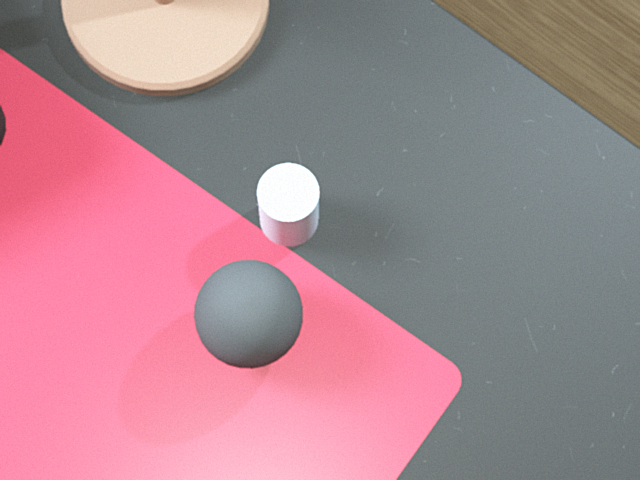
Query: Determine whether the ball located at (248, 314) is located at a distance greater than 70 inches from the camera. True or false?
Result: false
Query: How far is the ball located at (248, 314) located from pixel (265, 287) (inches)? Reply in plain English.
Result: ~0.7 inches
Query: How far does the cylinder located at (288, 204) lie from the point of view of this shot (inches)? Reply in plain English.
Result: Roughly 28.2 inches from the viewpoint.
Query: Tell me the distance from the viewpoint to pixel (265, 287). Answer in inches. Reply in plain English.
Result: Roughly 27.2 inches from the viewpoint.
Query: How far from the camera would you say pixel (24, 426) is (inches)? Reply in plain English.
Result: Somewhere near 28.4 inches.
Query: Could you estimate how far pixel (55, 188) is from the camera (inches)? Reply in plain English.
Result: It's roughly 30.1 inches from the lens.
